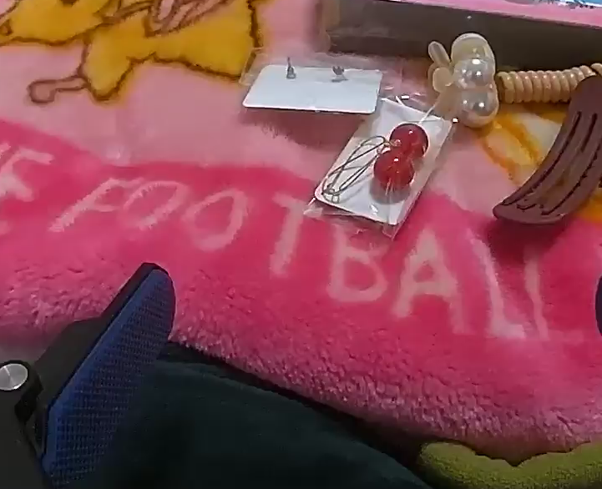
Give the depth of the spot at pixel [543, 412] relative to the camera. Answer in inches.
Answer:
6.8in.
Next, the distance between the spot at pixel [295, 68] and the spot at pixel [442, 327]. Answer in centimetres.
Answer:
roughly 15.4cm
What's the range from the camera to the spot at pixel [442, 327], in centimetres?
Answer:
18.3cm from the camera.
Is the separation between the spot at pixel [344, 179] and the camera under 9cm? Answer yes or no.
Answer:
no
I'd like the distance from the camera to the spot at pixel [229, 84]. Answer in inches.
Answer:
It's roughly 10.2in from the lens.
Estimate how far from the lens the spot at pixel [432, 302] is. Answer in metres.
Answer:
Around 0.189m.
